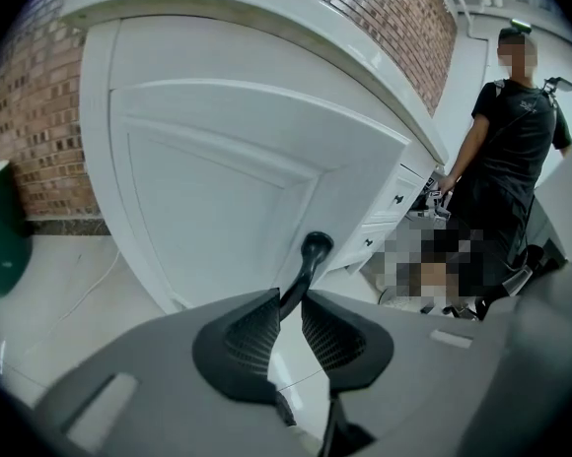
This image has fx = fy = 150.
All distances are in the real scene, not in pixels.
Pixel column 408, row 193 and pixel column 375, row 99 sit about 43.8 cm from each other.
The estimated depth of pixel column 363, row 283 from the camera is 83.5 cm.
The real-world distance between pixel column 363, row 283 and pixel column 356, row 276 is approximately 6.1 cm.
